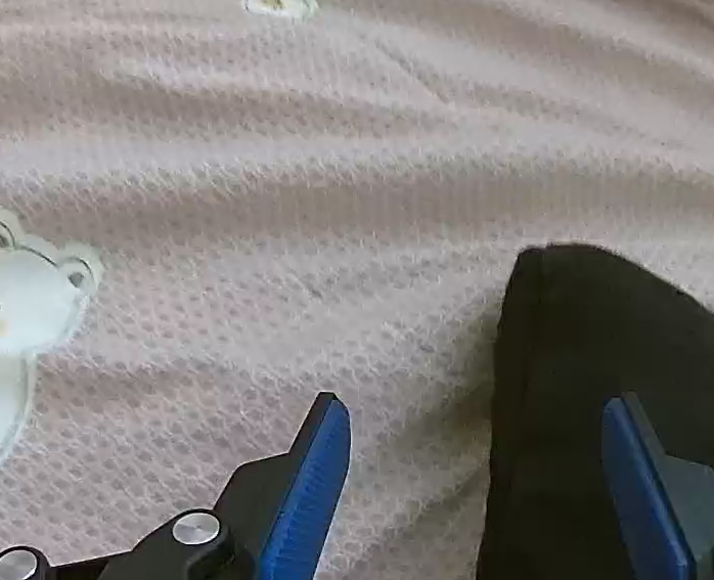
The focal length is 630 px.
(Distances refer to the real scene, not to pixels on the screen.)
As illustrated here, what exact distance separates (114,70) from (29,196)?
0.189 ft

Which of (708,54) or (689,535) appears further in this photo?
(708,54)

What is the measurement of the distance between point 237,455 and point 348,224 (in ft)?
0.252

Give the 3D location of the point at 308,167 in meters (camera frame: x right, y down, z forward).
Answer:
(-0.015, -0.037, 0.189)

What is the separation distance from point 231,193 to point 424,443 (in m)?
0.090

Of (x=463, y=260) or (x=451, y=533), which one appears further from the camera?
(x=463, y=260)

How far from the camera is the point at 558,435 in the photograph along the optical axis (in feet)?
0.450

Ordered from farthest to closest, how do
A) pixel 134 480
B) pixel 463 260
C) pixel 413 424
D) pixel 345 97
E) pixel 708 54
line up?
1. pixel 708 54
2. pixel 345 97
3. pixel 463 260
4. pixel 413 424
5. pixel 134 480

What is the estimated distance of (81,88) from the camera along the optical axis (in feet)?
0.633

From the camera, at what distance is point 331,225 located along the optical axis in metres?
0.187

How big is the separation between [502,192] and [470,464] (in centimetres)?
9.0

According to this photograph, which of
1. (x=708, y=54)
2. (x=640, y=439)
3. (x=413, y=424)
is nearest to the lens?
(x=640, y=439)

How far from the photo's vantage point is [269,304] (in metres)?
0.172

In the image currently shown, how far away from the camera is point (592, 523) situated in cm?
12.5

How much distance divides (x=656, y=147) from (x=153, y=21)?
20.3 centimetres

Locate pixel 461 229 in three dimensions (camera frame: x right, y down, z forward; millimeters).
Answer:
(33, -19, 194)

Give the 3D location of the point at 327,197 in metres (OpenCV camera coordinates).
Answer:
(-0.009, -0.028, 0.189)

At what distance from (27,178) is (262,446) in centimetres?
10.5

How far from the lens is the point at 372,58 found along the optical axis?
236 millimetres

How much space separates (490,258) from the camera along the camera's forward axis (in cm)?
19.1

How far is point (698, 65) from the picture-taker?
266mm

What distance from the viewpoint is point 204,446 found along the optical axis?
0.485 feet

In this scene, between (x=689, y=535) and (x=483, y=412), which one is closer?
(x=689, y=535)
